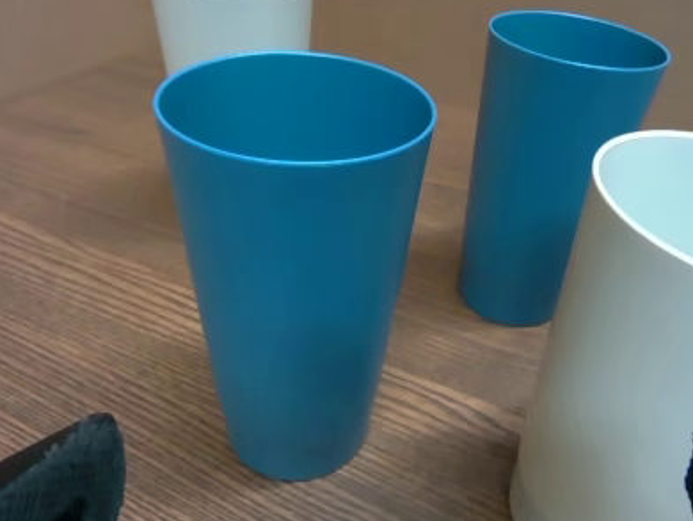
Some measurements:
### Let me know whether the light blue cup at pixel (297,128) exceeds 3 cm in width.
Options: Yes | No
Yes

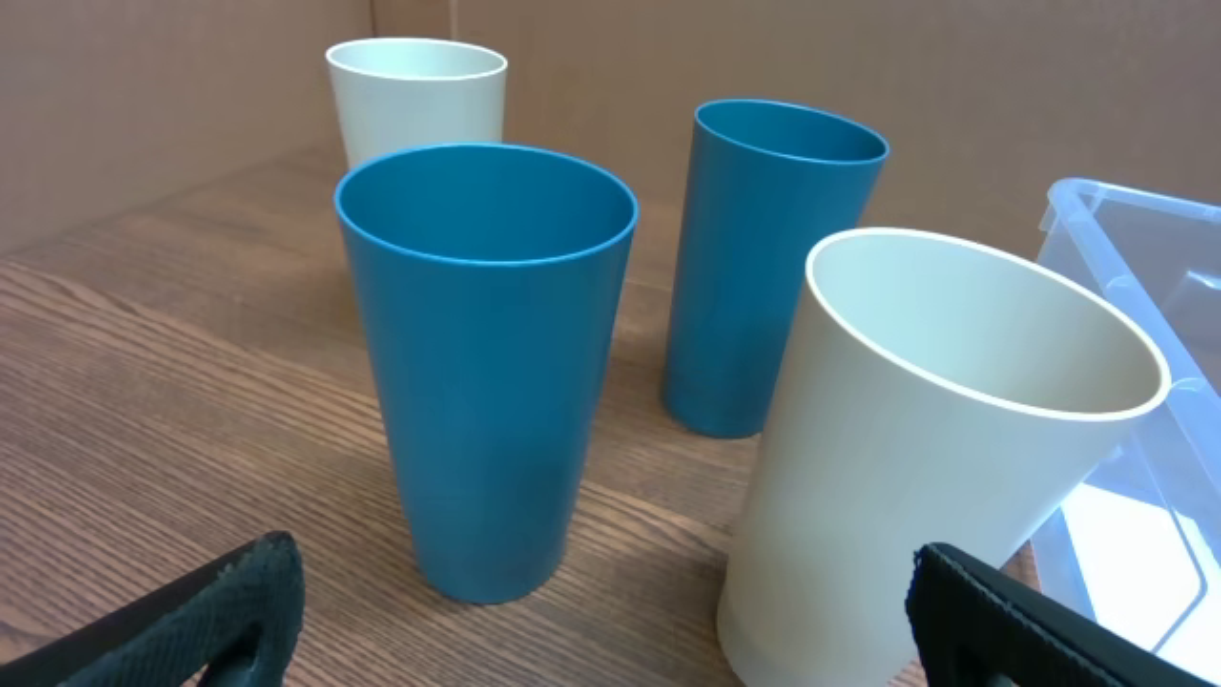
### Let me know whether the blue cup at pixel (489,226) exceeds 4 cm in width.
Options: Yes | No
Yes

